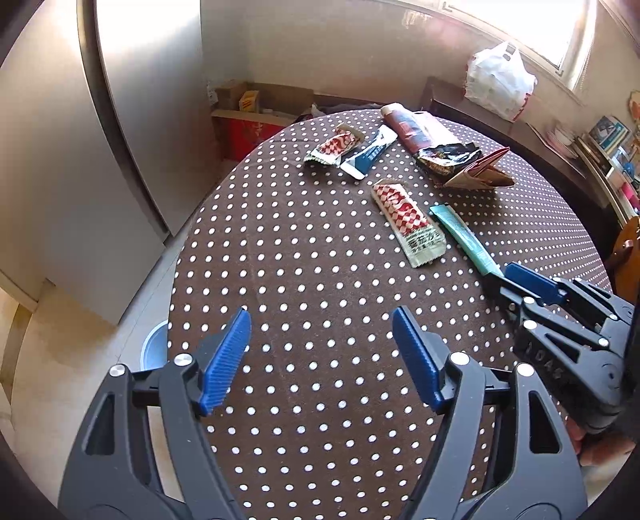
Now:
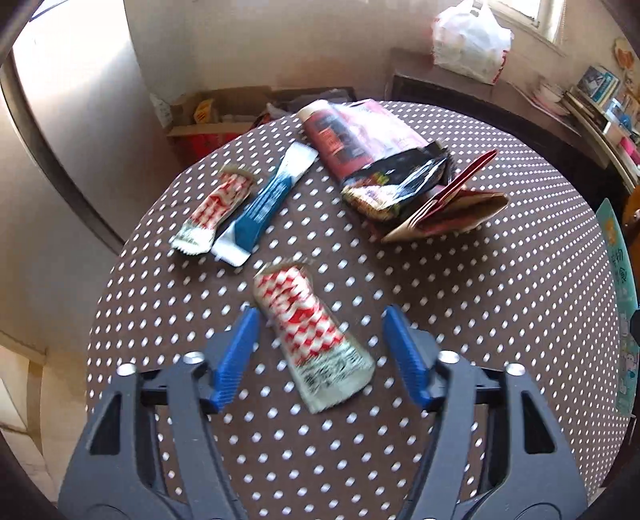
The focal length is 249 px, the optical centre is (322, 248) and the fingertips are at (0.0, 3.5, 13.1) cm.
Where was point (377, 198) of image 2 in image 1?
[441, 163]
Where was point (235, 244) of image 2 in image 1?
[355, 168]
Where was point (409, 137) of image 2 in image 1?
[454, 139]
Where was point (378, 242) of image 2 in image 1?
[440, 188]
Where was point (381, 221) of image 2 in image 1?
[443, 174]
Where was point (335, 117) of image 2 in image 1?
[409, 116]
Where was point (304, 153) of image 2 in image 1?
[390, 132]
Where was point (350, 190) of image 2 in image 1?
[423, 157]
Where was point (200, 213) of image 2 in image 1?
[325, 146]
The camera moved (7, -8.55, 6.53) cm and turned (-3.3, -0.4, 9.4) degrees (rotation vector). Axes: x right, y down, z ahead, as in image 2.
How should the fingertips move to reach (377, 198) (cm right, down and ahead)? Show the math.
Same point in image 1: (441, 163)
Lens distortion: too large to triangulate
Depth ~ 14.1 cm
Right of the camera = (x - centre x) * depth / focal length = (377 - 322) * 14.1 / 249 = 3.1 cm
Down from the camera = (y - centre y) * depth / focal length = (198 - 248) * 14.1 / 249 = -2.8 cm
Offset = (right, down, depth) - fingertips = (3.1, -2.8, 14.1) - (0.0, 3.5, 13.1) = (3.1, -6.3, 1.0) cm
Between the fingers? no
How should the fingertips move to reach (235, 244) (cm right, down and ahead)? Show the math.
Same point in image 1: (355, 168)
Lens distortion: small
Without the rotation = (355, 168) rotated by (3.3, 0.4, -9.4) degrees = (342, 147)
Shift in x = 342 - 235 = 107 px
Pixels from centre = 342 - 322 = 20 px
Depth = (focal length * move right - pixels from centre * move ahead) / shift = (249 * 7 - 20 * 6.53) / 107 = (1743 - 130.6) / 107 = 1612.4 / 107 = 15.1 cm
Right of the camera ~ -5.4 cm
Down from the camera ~ -0.2 cm
Offset = (right, down, depth) - fingertips = (-5.4, -0.2, 15.1) - (0.0, 3.5, 13.1) = (-5.4, -3.7, 2.0) cm
Between the fingers? no
